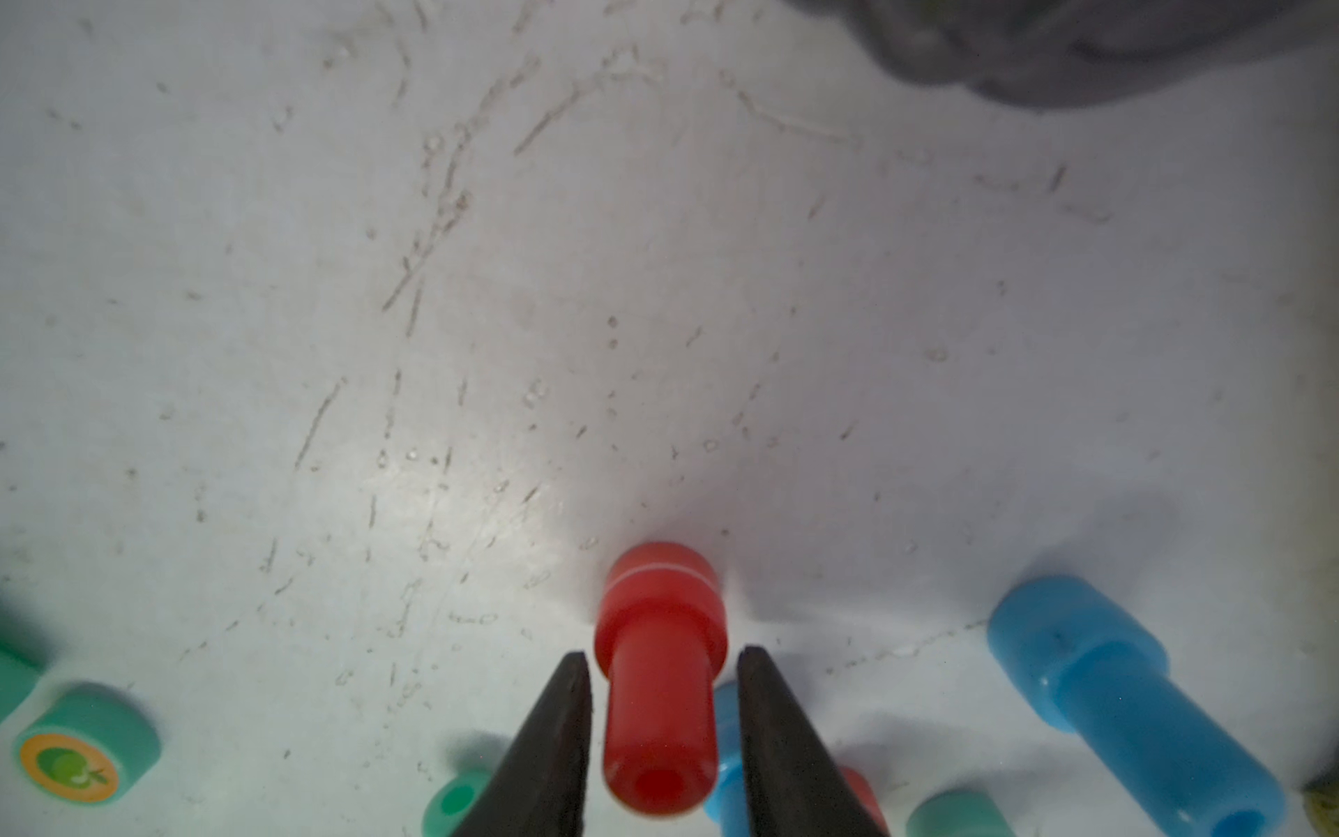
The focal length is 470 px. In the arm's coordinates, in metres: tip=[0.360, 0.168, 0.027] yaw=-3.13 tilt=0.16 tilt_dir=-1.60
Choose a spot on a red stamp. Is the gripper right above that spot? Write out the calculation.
Red stamp: pixel (655, 688)
Spot straight below the gripper: (664, 675)
Error right in the picture ≈ -0.002 m
Error up in the picture ≈ 0.015 m (as if seen from straight overhead; perspective puts the point's pixel below the landing spot)
Picture right, in the arm's axes = (cos(yaw), sin(yaw)) = (cos(-3.13), sin(-3.13)) = (-1.000, -0.012)
Picture up, in the arm's axes = (-sin(yaw), cos(yaw)) = (0.012, -1.000)
Move = error right · picture right + error up · picture up = -0.002 · (-1.000, -0.012) + 0.015 · (0.012, -1.000) = (0.002, -0.015) m
Goal = tip + move = (0.360, 0.168) + (0.002, -0.015) = (0.362, 0.153) m
Distance to move = √(0.002² + (-0.015)²) = 0.015 m
Lined up (within 0.02 m)? 0.015 < 0.02, so yes
